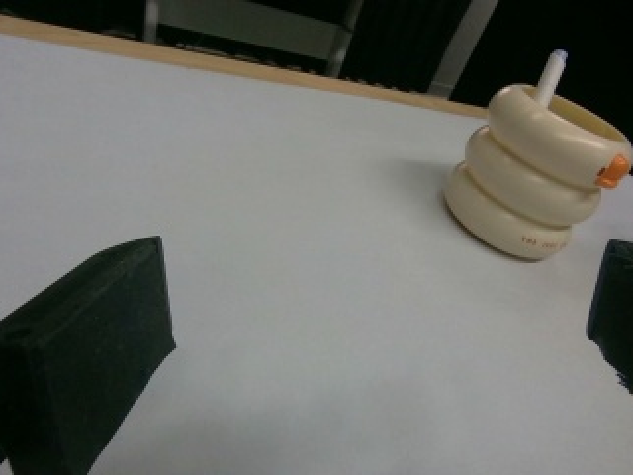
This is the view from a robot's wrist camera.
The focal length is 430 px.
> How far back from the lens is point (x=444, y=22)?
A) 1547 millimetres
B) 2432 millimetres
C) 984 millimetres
B) 2432 millimetres
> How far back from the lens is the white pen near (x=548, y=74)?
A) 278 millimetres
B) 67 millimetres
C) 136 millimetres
A) 278 millimetres
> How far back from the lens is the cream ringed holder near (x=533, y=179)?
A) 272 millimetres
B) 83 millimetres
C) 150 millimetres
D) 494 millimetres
A) 272 millimetres
